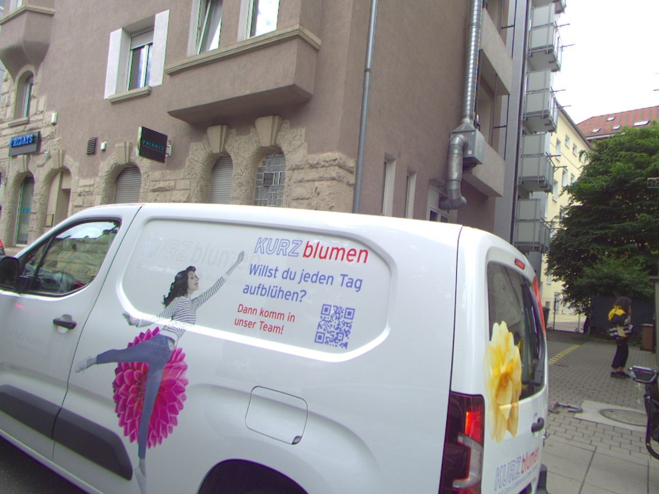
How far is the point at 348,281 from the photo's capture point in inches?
69.3

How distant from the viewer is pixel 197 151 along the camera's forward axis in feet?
33.1

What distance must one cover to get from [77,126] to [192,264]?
13.2 metres

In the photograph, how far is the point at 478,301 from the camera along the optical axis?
1536 mm

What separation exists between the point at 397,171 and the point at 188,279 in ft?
24.7

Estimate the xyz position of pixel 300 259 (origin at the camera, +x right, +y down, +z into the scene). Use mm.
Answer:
(-116, 50, 1878)

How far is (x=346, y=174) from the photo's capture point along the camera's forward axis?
7882 mm

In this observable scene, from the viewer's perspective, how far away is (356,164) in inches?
318

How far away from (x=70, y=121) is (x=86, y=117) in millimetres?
881

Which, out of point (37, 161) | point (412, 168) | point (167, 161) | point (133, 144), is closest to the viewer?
point (412, 168)

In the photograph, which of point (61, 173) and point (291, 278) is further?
point (61, 173)

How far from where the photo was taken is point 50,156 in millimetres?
14109

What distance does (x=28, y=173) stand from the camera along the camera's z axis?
15049 millimetres

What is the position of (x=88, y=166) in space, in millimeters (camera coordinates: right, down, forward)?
(-6504, -2096, 12846)

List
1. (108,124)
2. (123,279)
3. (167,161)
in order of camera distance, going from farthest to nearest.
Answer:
(108,124), (167,161), (123,279)

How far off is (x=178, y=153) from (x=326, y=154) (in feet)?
14.0

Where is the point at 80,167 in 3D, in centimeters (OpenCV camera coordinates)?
(-681, -207, 1306)

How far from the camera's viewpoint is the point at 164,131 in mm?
10873

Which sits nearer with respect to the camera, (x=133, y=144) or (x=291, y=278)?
(x=291, y=278)

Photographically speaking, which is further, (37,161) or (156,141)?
(37,161)

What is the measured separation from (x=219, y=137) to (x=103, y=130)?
483 cm

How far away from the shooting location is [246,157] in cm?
910

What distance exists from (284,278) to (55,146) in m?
14.7
